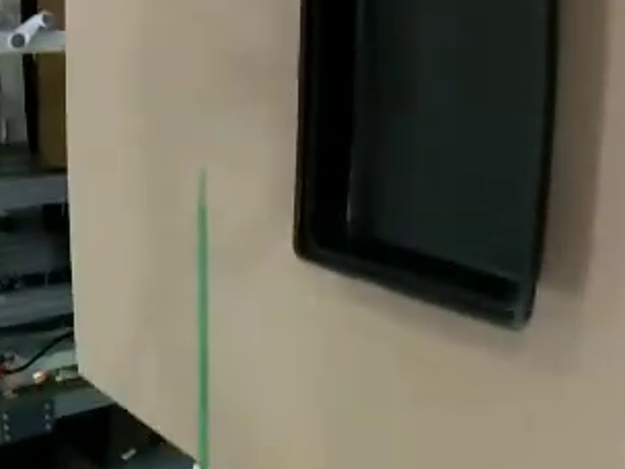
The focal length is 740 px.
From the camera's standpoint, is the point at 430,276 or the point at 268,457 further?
the point at 268,457

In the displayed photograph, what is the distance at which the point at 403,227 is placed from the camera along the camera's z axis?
366mm

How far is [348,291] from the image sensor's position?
1.317 ft

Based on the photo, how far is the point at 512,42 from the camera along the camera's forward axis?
0.31 metres

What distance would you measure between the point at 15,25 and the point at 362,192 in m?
1.74

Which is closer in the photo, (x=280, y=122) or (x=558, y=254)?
(x=558, y=254)

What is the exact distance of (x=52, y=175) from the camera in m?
1.63

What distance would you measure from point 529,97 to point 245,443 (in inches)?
11.89

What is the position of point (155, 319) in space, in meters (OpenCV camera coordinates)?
(-0.121, 0.065, 0.554)

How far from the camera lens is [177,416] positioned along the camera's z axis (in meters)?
0.55

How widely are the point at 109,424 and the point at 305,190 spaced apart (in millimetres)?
2188

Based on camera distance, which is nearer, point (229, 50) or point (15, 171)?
point (229, 50)

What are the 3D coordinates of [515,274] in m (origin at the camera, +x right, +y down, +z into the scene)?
(0.091, 0.016, 0.320)

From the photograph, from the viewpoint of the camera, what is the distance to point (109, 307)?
610 mm

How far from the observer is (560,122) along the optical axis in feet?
0.98

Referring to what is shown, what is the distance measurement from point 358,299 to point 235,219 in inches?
4.47

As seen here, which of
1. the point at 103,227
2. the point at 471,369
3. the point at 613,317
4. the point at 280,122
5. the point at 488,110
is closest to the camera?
the point at 613,317

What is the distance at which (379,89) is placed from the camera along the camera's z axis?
0.37m

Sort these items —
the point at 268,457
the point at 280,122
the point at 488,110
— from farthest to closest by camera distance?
the point at 268,457 > the point at 280,122 > the point at 488,110

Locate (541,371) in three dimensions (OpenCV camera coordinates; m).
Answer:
(0.104, 0.058, 0.316)

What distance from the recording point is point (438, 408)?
36.1 cm

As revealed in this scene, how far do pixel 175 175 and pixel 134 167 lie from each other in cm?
5.6

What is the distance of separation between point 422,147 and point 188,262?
0.22m
